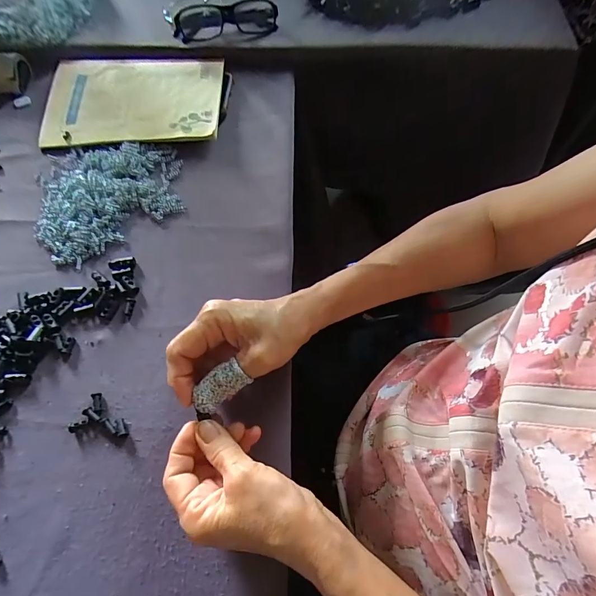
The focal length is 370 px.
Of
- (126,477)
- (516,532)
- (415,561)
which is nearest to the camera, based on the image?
(516,532)

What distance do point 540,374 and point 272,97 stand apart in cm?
45.6

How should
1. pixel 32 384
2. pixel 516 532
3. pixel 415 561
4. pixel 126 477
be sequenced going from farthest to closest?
pixel 32 384 > pixel 126 477 > pixel 415 561 > pixel 516 532

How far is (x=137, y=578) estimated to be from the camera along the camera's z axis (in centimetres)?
24.2

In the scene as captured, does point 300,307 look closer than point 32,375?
Yes

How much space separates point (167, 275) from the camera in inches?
14.53

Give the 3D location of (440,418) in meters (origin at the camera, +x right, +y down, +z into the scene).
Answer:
(0.112, 0.097, 0.273)

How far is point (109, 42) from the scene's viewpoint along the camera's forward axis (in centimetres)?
54.8

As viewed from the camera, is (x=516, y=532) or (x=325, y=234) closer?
(x=516, y=532)

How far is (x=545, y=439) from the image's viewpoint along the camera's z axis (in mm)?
178

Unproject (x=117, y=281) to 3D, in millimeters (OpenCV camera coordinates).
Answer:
(-173, -11, 362)

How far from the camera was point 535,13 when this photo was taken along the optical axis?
550 mm

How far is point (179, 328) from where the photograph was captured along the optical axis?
1.126ft

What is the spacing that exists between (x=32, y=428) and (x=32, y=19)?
52.0cm

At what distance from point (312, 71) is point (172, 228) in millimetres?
296

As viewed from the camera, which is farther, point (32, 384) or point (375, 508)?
point (32, 384)

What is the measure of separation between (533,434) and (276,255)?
0.271 m

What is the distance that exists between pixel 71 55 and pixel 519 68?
0.602 m

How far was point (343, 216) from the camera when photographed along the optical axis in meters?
0.768

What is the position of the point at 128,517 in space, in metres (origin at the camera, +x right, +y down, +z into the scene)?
(-0.129, 0.169, 0.262)

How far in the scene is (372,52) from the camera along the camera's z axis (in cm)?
51.0

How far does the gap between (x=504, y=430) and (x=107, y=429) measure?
293mm

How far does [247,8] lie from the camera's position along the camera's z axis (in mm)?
536
